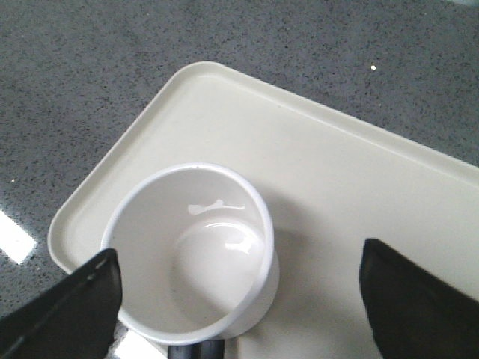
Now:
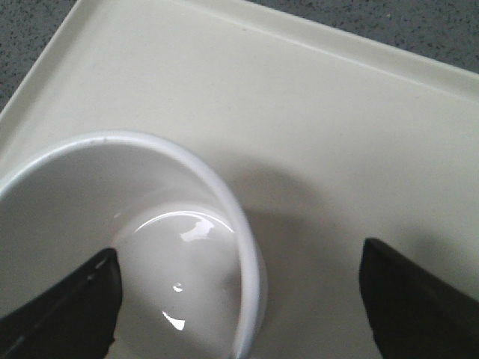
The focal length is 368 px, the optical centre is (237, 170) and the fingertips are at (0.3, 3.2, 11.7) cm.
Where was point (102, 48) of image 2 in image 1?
[182, 111]
